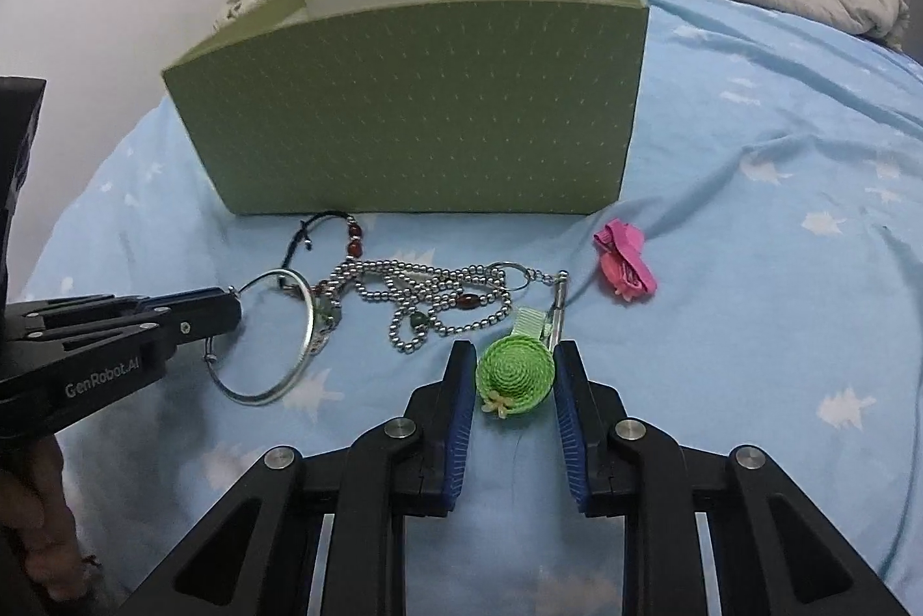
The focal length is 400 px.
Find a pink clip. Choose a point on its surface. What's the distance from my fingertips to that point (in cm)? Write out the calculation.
Where the fingertips would meet: at (512, 361), depth ≈ 12.9 cm
Pink clip: at (618, 239), depth ≈ 16.8 cm
Ahead = object depth - fingertip depth = 16.8 - 12.9 = 3.9 cm
Right of the fingertips ≈ 4.6 cm
Down from the fingertips ≈ -4.1 cm
Distance = √(ahead² + right² + down²) = √(3.9² + 4.6² + (-4.1)²) = 7.3 cm
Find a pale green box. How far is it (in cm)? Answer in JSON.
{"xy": [445, 84], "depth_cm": 15.4}
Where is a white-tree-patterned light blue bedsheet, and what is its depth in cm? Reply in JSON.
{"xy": [836, 219], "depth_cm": 18.8}
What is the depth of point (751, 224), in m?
0.189
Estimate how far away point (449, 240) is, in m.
0.192
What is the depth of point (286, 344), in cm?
15.6
